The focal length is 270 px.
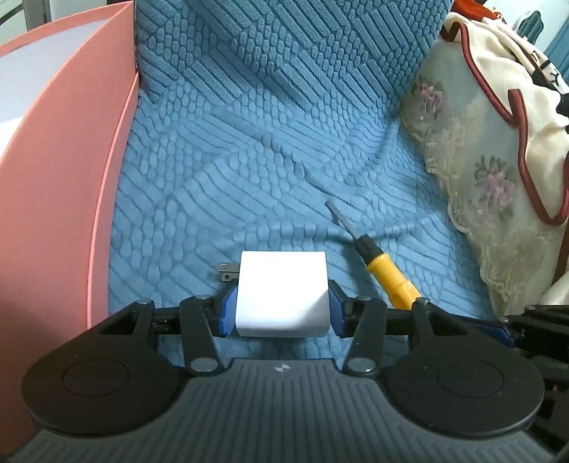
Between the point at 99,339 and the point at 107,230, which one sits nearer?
the point at 99,339

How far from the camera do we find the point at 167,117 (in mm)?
255

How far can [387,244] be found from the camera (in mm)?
239

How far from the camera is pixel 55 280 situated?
0.287ft

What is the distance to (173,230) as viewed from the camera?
197mm

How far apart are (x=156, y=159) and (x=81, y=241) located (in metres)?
0.125

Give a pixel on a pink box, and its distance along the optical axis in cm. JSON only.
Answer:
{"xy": [67, 171], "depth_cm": 10.7}

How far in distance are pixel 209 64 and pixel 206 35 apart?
0.039 m

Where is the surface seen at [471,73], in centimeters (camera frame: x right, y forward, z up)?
(24.0, 24.3, 19.1)

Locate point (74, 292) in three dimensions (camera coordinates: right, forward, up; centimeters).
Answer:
(-10.7, 10.4, -3.5)

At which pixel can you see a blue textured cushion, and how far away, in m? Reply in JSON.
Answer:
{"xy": [270, 150], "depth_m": 0.266}

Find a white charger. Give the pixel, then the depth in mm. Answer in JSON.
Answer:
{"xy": [281, 293], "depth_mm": 136}

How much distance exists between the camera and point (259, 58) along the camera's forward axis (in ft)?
0.900

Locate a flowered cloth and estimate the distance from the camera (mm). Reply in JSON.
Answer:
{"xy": [473, 171], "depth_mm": 260}

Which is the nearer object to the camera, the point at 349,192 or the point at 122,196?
the point at 122,196

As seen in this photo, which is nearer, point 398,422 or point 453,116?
point 398,422

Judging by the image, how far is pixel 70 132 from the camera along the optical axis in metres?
0.107

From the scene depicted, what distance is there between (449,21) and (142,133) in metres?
0.434

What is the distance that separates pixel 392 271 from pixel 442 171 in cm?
20.8

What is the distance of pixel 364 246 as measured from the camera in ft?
0.661

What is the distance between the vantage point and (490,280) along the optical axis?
8.91 inches
